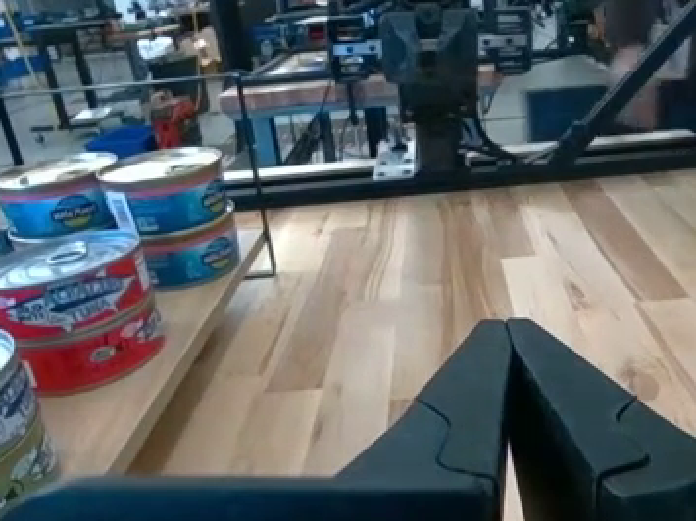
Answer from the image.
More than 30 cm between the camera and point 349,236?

yes

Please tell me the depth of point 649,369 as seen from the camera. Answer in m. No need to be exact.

~0.37 m

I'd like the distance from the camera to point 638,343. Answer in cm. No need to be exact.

~40 cm

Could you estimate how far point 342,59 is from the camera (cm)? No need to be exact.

~58 cm

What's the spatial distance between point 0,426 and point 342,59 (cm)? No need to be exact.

~41 cm

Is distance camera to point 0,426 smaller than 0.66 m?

yes

